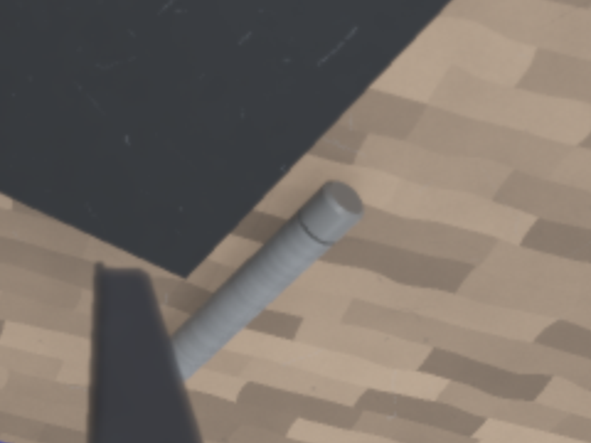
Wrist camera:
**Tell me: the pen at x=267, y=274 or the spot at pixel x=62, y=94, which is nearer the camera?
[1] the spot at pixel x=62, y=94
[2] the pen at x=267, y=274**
[1]

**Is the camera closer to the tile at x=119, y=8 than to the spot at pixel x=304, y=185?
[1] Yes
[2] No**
[1]

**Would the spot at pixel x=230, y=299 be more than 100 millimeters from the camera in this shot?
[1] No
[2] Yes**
[2]

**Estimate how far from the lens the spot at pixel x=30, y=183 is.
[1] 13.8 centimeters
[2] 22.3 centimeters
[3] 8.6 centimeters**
[2]

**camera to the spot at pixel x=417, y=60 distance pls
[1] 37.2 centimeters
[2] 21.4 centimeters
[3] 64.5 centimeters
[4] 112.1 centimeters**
[2]

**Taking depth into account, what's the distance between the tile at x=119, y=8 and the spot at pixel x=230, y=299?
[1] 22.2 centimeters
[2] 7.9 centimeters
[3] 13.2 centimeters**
[2]

